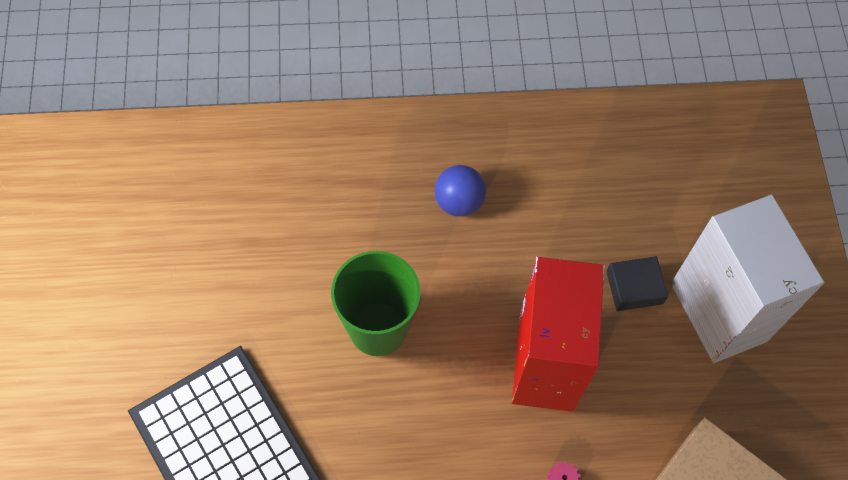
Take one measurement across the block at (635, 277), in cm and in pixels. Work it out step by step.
True span ≈ 5.1 cm
Edges: (633, 260), (640, 307)
Span in the image = sqrt((640 - 633)^2 + (307 - 260)^2) = 48 px
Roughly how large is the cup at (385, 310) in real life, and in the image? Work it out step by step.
True span ≈ 9.8 cm
Edges: (355, 255), (402, 341)
Span in the image = sqrt((402 - 355)^2 + (341 - 255)^2) = 98 px
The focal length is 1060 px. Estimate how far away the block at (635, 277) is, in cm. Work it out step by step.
Distance from the camera = focal length * true span / span in the image = 1060 * 5.1 / 48 = 112.6 cm
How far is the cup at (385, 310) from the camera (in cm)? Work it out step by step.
Distance from the camera = focal length * true span / span in the image = 1060 * 9.8 / 98 = 106.0 cm
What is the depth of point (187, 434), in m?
1.060
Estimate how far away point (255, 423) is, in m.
1.069
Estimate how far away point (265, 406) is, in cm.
107.3
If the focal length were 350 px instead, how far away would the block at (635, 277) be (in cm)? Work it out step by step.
Distance from the camera = focal length * true span / span in the image = 350 * 5.1 / 48 = 37.2 cm
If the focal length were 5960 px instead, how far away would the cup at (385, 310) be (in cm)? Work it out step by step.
Distance from the camera = focal length * true span / span in the image = 5960 * 9.8 / 98 = 596.0 cm
